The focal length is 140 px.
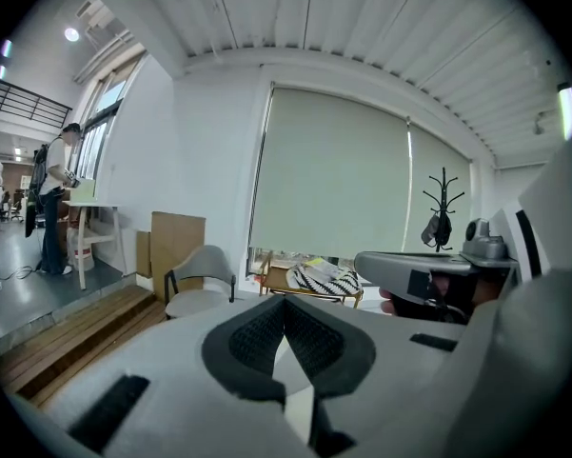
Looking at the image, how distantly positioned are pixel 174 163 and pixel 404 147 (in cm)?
251.4

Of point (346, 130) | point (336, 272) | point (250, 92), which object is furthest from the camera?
point (346, 130)

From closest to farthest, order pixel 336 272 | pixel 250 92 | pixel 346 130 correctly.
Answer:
pixel 336 272, pixel 250 92, pixel 346 130

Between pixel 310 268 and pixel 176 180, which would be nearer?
pixel 310 268

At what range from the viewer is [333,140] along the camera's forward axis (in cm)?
126.4

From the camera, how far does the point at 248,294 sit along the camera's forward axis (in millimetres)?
1239

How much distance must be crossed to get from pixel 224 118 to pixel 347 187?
1359mm

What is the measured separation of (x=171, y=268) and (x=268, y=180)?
1.29 metres

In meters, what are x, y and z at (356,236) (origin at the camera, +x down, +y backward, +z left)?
(0.081, -1.384, -0.717)

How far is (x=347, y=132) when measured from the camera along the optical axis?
125.2 cm

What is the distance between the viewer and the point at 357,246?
1397mm

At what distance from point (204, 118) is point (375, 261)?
1.68 meters

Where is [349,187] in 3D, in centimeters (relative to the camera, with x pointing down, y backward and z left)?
(-41.1, -132.1, -63.1)

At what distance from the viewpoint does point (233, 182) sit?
1.14 meters

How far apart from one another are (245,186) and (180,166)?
0.70 metres

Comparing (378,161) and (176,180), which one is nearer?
(176,180)

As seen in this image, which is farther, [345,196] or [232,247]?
[345,196]

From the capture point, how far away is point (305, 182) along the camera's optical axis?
1.32 metres

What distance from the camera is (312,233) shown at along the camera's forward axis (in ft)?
4.52

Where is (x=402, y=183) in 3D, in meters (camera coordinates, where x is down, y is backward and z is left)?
(-0.502, -1.319, -1.305)

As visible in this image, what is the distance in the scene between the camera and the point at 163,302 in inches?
43.86

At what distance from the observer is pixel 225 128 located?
1077 mm

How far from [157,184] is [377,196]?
225.9 cm
